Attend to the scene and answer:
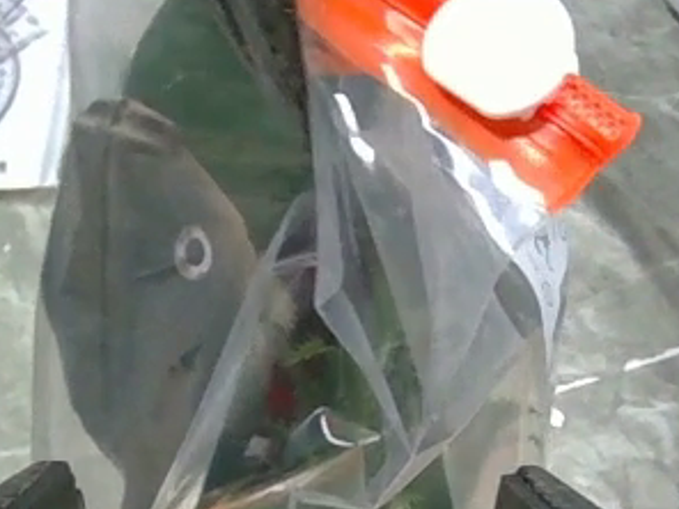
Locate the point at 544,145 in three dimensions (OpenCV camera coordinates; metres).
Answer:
(0.021, -0.011, 0.107)

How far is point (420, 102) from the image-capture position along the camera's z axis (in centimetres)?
11.3

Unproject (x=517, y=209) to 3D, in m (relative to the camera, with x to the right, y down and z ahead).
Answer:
(0.019, -0.005, 0.109)

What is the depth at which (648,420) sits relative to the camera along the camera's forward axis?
35.4 centimetres

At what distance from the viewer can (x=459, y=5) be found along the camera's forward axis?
0.111 metres

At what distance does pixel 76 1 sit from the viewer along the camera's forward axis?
17.69 inches

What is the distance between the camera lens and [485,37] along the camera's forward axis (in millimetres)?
109

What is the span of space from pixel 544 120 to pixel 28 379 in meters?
0.291

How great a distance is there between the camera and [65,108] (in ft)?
1.383

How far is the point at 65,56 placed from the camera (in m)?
0.438

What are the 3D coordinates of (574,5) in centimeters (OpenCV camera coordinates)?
(10.5, -11.0, 46.0)

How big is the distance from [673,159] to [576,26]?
0.260 feet

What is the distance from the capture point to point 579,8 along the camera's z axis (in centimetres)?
46.0

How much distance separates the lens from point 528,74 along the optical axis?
10.7 centimetres
